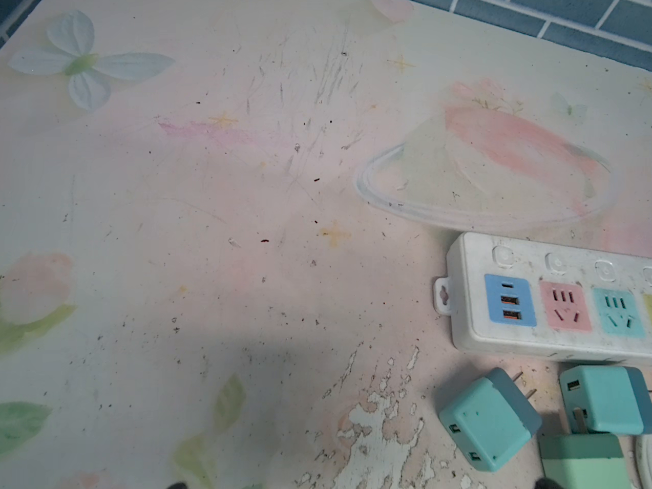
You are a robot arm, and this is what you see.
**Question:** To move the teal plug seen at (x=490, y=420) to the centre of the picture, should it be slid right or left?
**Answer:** Left

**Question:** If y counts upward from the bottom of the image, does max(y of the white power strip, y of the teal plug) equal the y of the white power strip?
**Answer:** Yes

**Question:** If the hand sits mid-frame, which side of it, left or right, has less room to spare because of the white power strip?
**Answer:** Right

